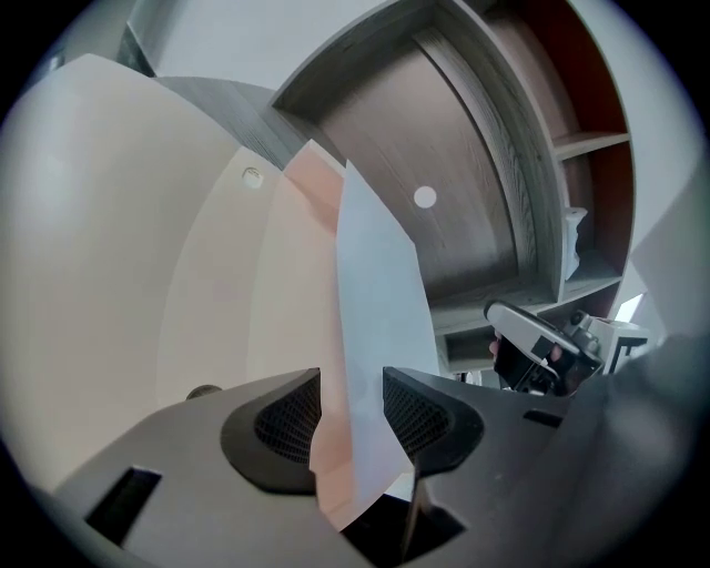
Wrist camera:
In the comparison between the spot at pixel (304,206) and the spot at pixel (295,310), the closer to the camera is the spot at pixel (295,310).
In the comparison between the spot at pixel (429,285) and the spot at pixel (287,216), the closer to the camera is the spot at pixel (287,216).
In the comparison between the spot at pixel (260,343) and the spot at pixel (467,165), the closer to the camera is the spot at pixel (260,343).
The camera depth at the spot at pixel (362,156) is 12.6 inches.
The real-world distance between the spot at pixel (304,206) and the spot at pixel (295,310) is approximately 4.8 inches.
